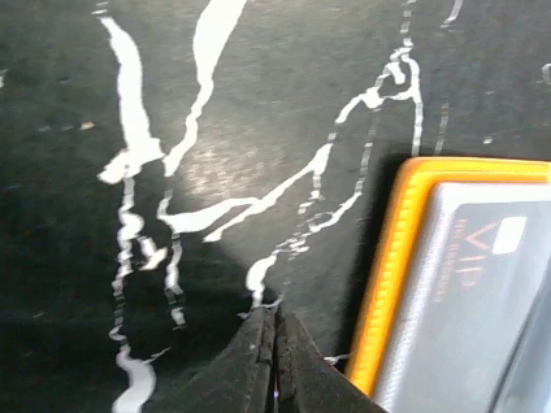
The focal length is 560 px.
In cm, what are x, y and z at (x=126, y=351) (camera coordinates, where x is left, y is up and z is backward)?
(3.6, -3.6, -13.5)

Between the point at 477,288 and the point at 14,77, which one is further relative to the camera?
the point at 477,288

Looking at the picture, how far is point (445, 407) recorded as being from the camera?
178 millimetres

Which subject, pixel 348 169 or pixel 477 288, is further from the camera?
pixel 477 288

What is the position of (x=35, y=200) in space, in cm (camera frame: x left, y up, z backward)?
(4.9, 0.1, -11.5)

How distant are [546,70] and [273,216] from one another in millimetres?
87

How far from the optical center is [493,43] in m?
0.145

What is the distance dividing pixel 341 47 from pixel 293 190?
0.035 metres

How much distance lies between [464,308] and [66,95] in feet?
0.401

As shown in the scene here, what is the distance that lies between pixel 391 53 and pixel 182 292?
0.076 m

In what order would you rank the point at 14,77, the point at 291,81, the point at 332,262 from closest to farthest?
1. the point at 14,77
2. the point at 291,81
3. the point at 332,262

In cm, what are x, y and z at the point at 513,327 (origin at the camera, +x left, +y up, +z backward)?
(-7.8, -4.0, -18.0)

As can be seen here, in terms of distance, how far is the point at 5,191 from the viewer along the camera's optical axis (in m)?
0.112

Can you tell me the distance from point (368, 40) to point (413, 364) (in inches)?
3.65

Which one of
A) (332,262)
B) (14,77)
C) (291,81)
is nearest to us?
(14,77)

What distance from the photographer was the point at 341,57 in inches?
5.13

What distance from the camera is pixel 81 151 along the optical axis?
0.377ft

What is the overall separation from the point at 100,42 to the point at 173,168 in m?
0.029

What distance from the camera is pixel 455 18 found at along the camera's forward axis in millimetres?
138

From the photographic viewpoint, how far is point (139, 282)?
13.0cm

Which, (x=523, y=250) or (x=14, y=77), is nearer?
(x=14, y=77)

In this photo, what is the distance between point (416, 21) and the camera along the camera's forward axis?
0.134 meters

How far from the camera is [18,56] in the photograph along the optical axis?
0.344 feet
